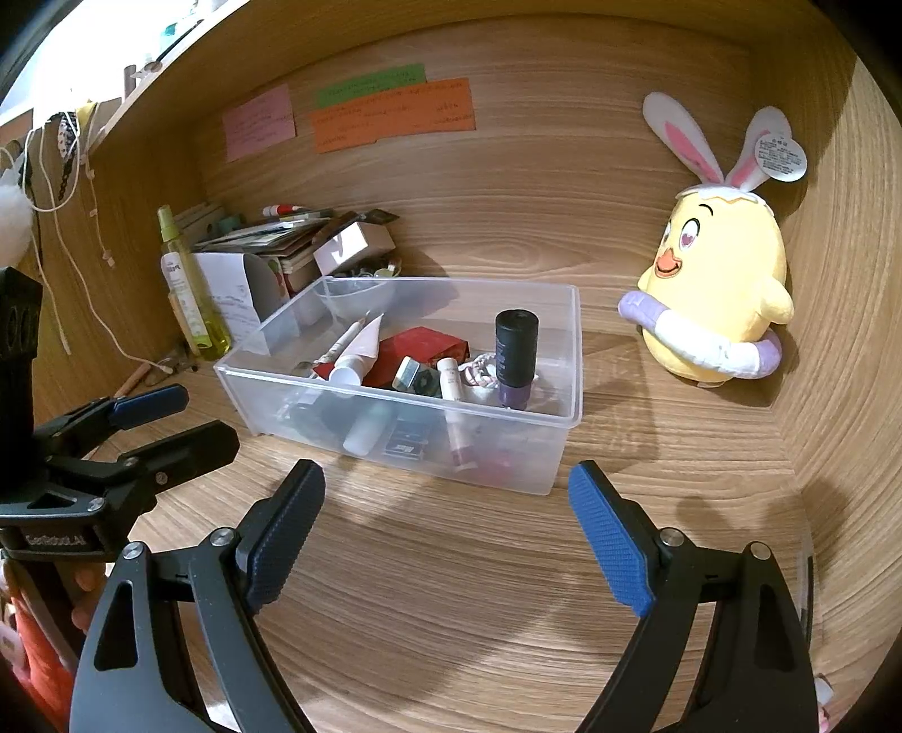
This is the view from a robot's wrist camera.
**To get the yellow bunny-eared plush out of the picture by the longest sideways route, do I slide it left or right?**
left

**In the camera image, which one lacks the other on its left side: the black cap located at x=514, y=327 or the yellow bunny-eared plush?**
the black cap

